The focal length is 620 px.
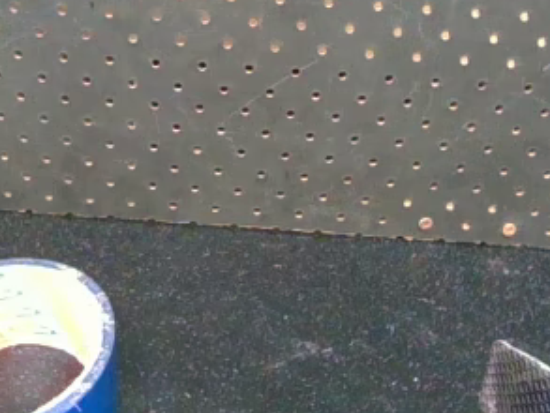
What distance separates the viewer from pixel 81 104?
0.340m

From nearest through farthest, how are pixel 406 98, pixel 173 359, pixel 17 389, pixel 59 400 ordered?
1. pixel 59 400
2. pixel 17 389
3. pixel 173 359
4. pixel 406 98

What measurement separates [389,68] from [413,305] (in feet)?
0.426

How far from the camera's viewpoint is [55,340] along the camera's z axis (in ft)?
0.943

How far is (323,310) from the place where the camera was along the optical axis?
1.101ft

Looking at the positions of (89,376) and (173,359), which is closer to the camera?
(89,376)

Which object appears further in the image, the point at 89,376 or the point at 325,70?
the point at 325,70

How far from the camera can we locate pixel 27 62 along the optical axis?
0.326m

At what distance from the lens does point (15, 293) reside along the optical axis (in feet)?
0.875

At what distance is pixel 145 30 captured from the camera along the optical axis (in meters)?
0.323

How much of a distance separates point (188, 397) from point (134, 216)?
13.7cm

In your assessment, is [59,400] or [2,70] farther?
[2,70]

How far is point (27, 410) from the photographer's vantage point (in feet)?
0.853

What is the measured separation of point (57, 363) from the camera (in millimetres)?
283

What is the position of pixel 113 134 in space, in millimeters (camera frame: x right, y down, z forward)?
(-95, -42, 351)

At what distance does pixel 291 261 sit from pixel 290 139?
71 mm

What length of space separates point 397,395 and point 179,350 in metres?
0.103

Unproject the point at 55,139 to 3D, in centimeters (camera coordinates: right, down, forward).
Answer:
(-13.1, -3.9, 35.1)

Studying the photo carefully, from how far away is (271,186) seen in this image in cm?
37.4

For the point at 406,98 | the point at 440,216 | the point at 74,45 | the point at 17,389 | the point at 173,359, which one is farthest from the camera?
the point at 440,216

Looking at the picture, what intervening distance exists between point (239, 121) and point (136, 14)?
8.3cm

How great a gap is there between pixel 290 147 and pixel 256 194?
37mm

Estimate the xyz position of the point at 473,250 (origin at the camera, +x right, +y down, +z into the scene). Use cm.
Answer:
(12.0, 2.6, 39.8)
